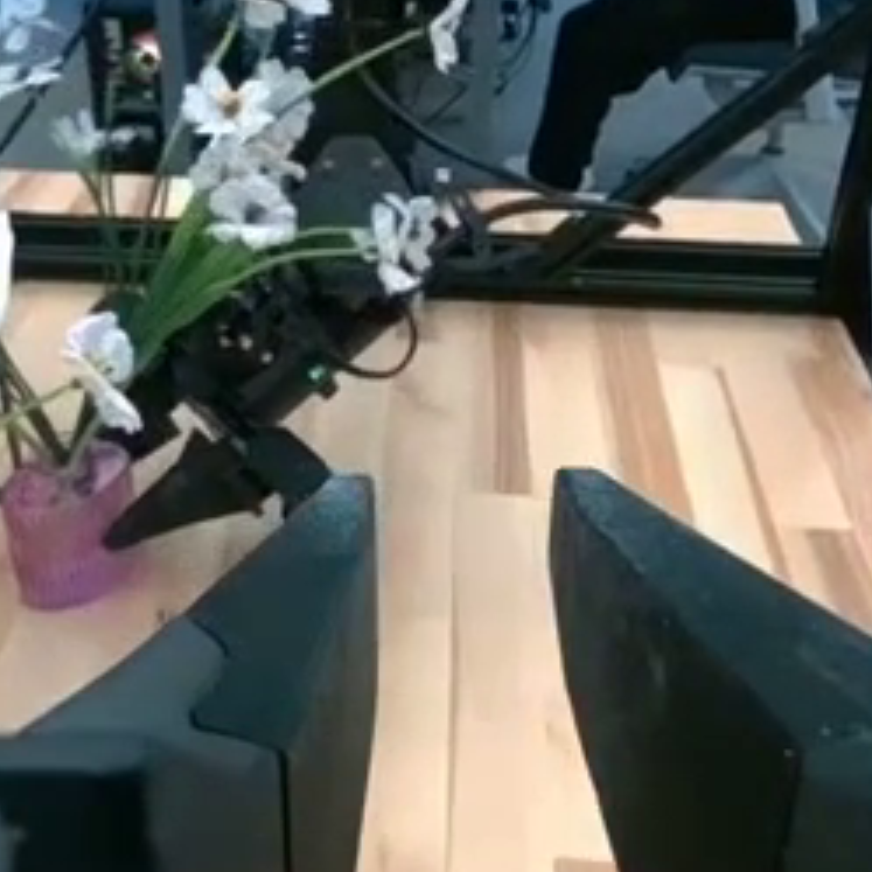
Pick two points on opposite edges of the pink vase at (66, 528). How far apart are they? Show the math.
Actual span ≈ 5.4 cm
Edge pixels: (7, 540), (113, 519)
Apparent span = √((113 − 7)² + (540 − 519)²) = 108 px
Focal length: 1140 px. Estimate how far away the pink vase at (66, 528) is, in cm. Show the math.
Distance from the camera = focal length × actual span ÷ apparent span = 1140 × 5.4 ÷ 108 = 57.0 cm
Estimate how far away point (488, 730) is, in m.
0.52
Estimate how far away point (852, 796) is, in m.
0.06
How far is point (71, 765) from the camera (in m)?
0.04
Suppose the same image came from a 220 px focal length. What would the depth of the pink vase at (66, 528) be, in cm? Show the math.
Distance from the camera = focal length × actual span ÷ apparent span = 220 × 5.4 ÷ 108 = 11.0 cm
